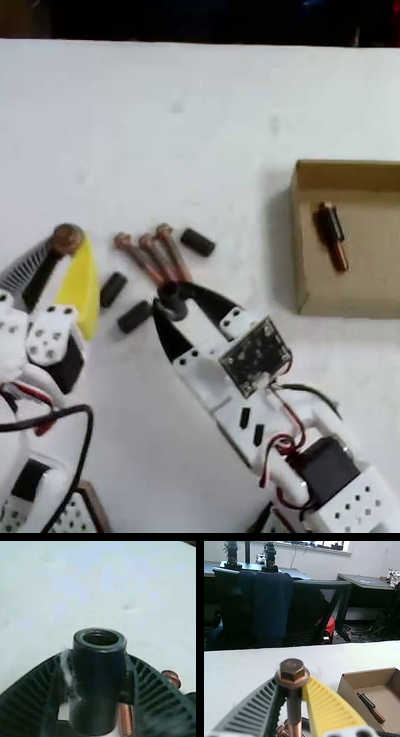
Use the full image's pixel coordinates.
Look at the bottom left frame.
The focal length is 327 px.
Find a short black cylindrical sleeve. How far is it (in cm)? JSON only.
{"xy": [100, 677], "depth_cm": 11.7}
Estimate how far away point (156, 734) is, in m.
0.086
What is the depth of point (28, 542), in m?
0.436
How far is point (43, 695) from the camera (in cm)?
10.5
